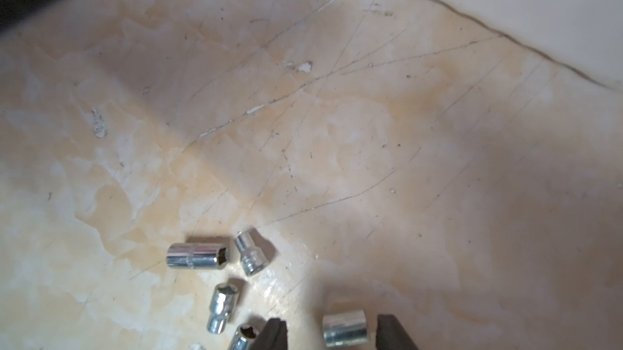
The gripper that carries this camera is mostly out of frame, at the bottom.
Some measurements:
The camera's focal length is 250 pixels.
### What is the distance that the fingertips are from the socket seen at <345, 328>?
approximately 0.015m

